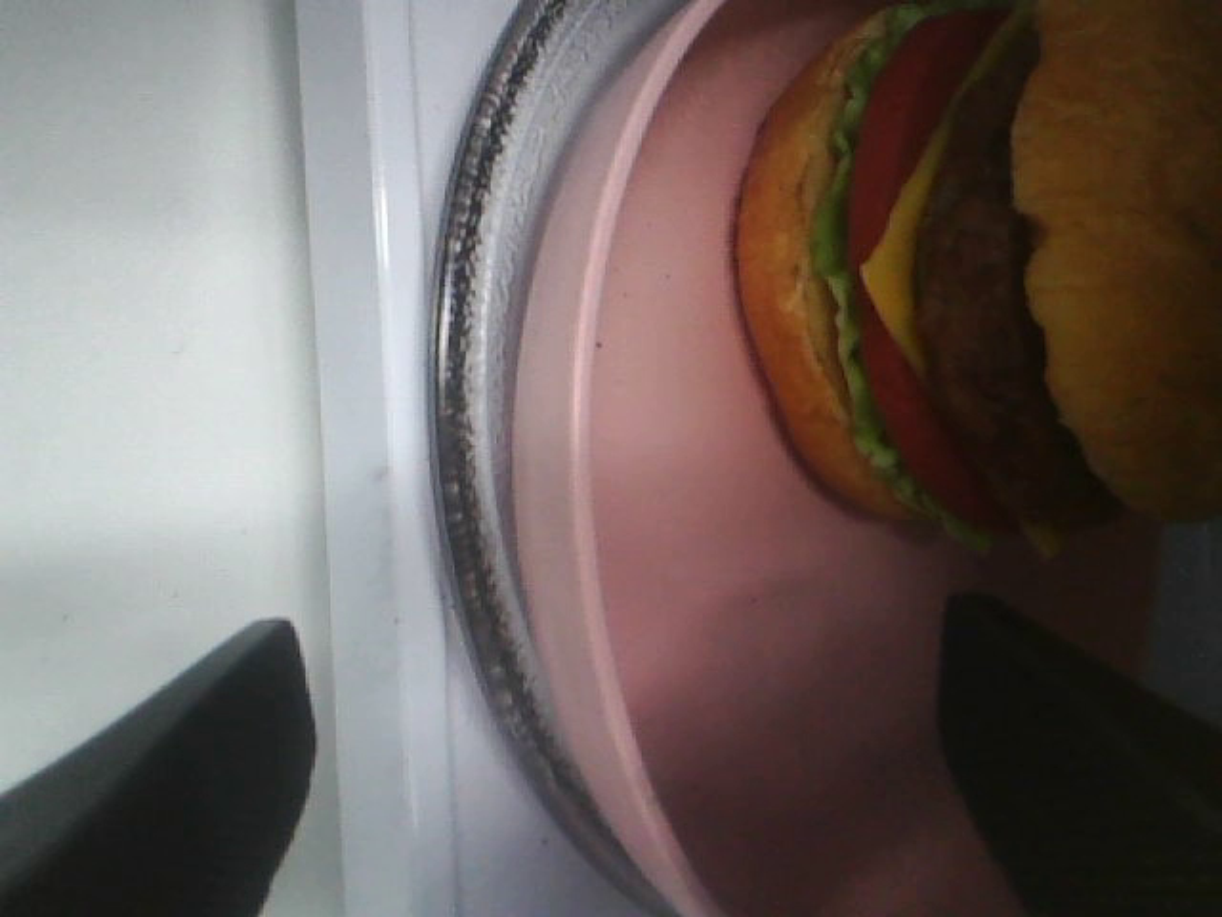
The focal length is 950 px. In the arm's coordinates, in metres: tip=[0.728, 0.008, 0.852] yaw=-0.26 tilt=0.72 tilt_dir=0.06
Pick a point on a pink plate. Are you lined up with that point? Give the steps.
Pink plate: at (736, 631)
Going straight down, the gripper lands at: (416, 621)
Error right in the picture ≈ 0.067 m
Error up in the picture ≈ -0.015 m
Picture right, in the arm's axes = (cos(yaw), sin(yaw)) = (cos(-0.26), sin(-0.26)) = (0.966, -0.257)
Picture up, in the arm's axes = (-sin(yaw), cos(yaw)) = (0.257, 0.966)
Move = error right * picture right + error up * picture up = 0.067 * (0.966, -0.257) + (-0.015) * (0.257, 0.966) = (0.061, -0.032) m
New position = tip + move = (0.728, 0.008) + (0.061, -0.032) = (0.789, -0.024) m
Distance to move = sqrt(0.061^2 + (-0.032)^2) = 0.069 m
Lined up (within 0.02 m)? 0.069 >= 0.02, so no
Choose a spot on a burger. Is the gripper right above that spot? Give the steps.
Burger: at (978, 234)
Going straight down, the gripper lands at: (416, 621)
Error right in the picture ≈ 0.078 m
Error up in the picture ≈ 0.064 m
Picture right, in the arm's axes = (cos(yaw), sin(yaw)) = (cos(-0.26), sin(-0.26)) = (0.966, -0.257)
Picture up, in the arm's axes = (-sin(yaw), cos(yaw)) = (0.257, 0.966)
Move = error right * picture right + error up * picture up = 0.078 * (0.966, -0.257) + 0.064 * (0.257, 0.966) = (0.092, 0.042) m
New position = tip + move = (0.728, 0.008) + (0.092, 0.042) = (0.820, 0.050) m
Distance to move = sqrt(0.092^2 + 0.042^2) = 0.101 m
Lined up (within 0.02 m)? 0.101 >= 0.02, so no
